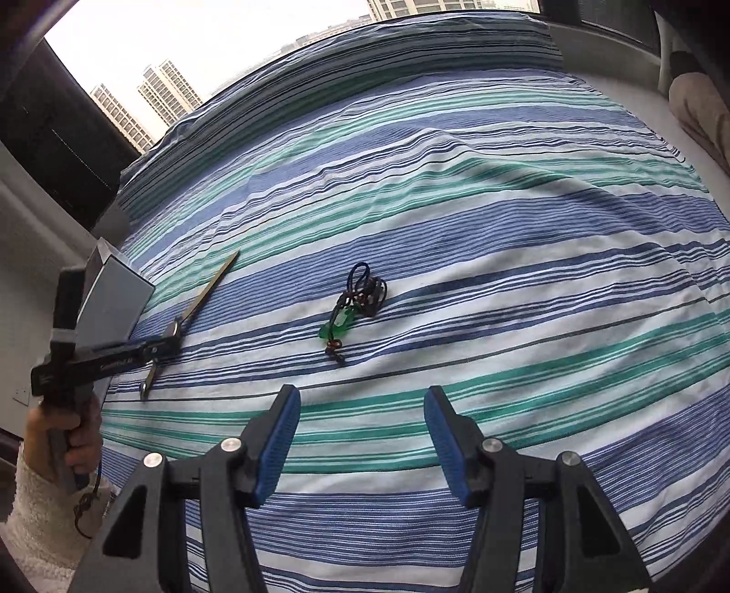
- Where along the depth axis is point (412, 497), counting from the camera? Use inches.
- 5.3 inches
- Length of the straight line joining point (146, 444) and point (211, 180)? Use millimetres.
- 485 millimetres
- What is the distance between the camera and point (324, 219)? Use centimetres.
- 26.6 centimetres
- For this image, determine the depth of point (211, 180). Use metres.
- 0.460 metres
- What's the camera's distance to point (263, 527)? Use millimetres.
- 151 millimetres
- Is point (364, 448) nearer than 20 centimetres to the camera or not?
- Yes
